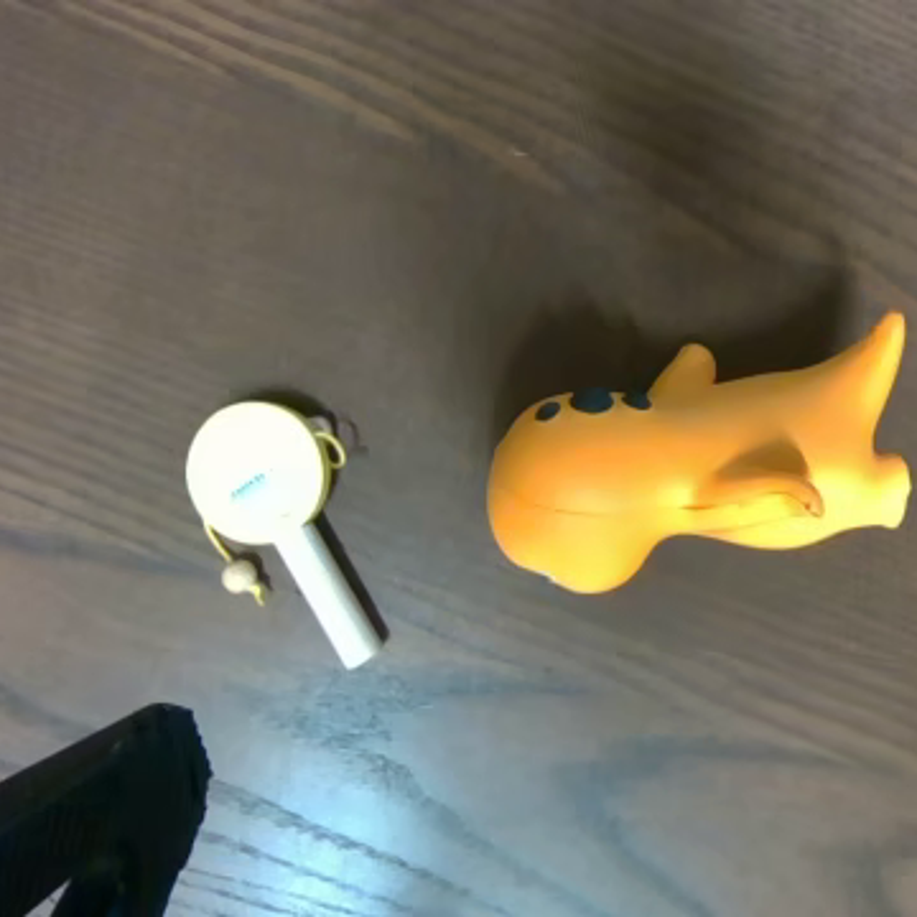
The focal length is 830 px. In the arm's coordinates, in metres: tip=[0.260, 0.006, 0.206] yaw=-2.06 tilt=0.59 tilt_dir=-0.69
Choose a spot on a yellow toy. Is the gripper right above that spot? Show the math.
Yellow toy: at (737, 459)
Spot straight below the gripper: (502, 616)
Offset right in the picture ≈ 0.069 m
Offset up in the picture ≈ 0.054 m
Picture right, in the arm's axes = (cos(yaw), sin(yaw)) = (cos(-2.06), sin(-2.06)) = (-0.470, -0.883)
Picture up, in the arm's axes = (-sin(yaw), cos(yaw)) = (0.883, -0.470)
Move = offset right × picture right + offset up × picture up = 0.069 × (-0.470, -0.883) + 0.054 × (0.883, -0.470) = (0.015, -0.086) m
Target = tip + move = (0.260, 0.006) + (0.015, -0.086) = (0.275, -0.080) m
Distance to move = √(0.015² + (-0.086)²) = 0.087 m
Lined up (within 0.02 m)? 0.087 ≥ 0.02, so no
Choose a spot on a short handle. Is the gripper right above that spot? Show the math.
Short handle: at (301, 546)
Spot straight below the gripper: (502, 616)
Offset right in the picture ≈ -0.073 m
Offset up in the picture ≈ 0.026 m
Picture right, in the arm's axes = (cos(yaw), sin(yaw)) = (cos(-2.06), sin(-2.06)) = (-0.470, -0.883)
Picture up, in the arm's axes = (-sin(yaw), cos(yaw)) = (0.883, -0.470)
Move = offset right × picture right + offset up × picture up = -0.073 × (-0.470, -0.883) + 0.026 × (0.883, -0.470) = (0.057, 0.052) m
Target = tip + move = (0.260, 0.006) + (0.057, 0.052) = (0.317, 0.058) m
Distance to move = √(0.057² + 0.052²) = 0.077 m
Lined up (within 0.02 m)? 0.077 ≥ 0.02, so no
